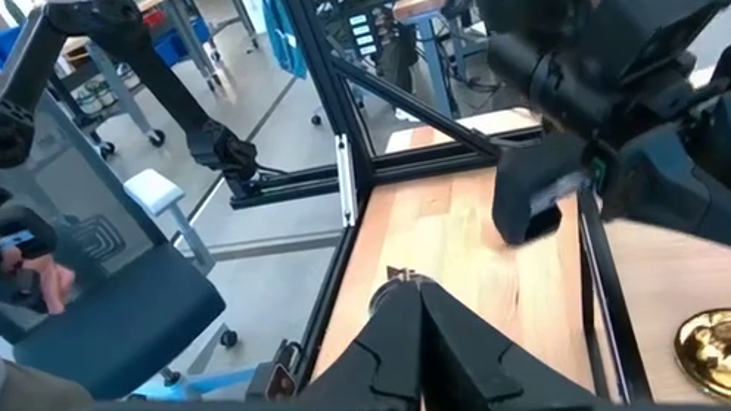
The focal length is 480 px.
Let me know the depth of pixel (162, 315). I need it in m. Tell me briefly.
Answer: Pixel (162, 315) is at a depth of 1.24m.
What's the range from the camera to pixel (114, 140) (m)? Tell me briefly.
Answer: Pixel (114, 140) appears at a camera distance of 4.47m.
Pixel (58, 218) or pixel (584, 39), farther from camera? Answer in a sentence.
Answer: Between pixel (58, 218) and pixel (584, 39), the greater distance from the camera belongs to pixel (58, 218).
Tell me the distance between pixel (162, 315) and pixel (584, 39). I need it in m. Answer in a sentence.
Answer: The actual distance between pixel (162, 315) and pixel (584, 39) is close to 1.24m.
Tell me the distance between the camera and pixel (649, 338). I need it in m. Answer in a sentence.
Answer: The distance between the camera and pixel (649, 338) comes out to 0.29m.
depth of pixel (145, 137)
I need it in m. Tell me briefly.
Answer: The camera sees pixel (145, 137) at a depth of 4.23m.
